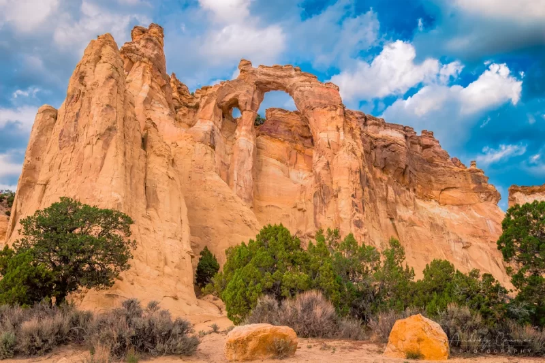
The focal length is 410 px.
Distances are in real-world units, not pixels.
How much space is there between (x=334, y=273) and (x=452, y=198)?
40.3 metres

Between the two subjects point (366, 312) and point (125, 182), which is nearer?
point (366, 312)

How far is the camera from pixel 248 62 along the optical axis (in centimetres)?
4584

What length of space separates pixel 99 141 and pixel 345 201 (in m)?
22.7

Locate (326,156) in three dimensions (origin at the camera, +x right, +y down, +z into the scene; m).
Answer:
(5.43, -2.53, 41.50)

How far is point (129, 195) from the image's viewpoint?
73.8 ft

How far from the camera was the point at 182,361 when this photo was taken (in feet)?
30.6

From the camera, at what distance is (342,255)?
18.8 metres

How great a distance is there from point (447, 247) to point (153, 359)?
43319 millimetres

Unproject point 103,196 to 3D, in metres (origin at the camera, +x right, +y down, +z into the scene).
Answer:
(-8.68, 0.77, 21.22)

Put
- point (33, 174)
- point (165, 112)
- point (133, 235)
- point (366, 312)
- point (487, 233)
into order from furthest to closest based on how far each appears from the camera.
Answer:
1. point (487, 233)
2. point (165, 112)
3. point (33, 174)
4. point (133, 235)
5. point (366, 312)

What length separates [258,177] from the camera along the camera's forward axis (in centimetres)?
4300

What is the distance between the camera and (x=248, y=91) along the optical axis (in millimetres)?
43969

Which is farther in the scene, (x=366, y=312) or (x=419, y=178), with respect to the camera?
(x=419, y=178)

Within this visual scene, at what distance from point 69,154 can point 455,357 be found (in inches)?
855

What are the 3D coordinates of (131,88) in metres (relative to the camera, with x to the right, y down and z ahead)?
(-12.47, -8.17, 36.50)

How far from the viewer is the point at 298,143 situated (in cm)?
4716

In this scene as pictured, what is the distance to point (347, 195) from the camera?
126ft

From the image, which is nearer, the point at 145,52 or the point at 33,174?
the point at 33,174

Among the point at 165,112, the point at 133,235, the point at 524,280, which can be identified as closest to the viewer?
the point at 524,280

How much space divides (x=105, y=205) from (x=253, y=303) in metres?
10.7

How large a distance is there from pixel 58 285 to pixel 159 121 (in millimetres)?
24130

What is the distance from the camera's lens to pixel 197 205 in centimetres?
3325
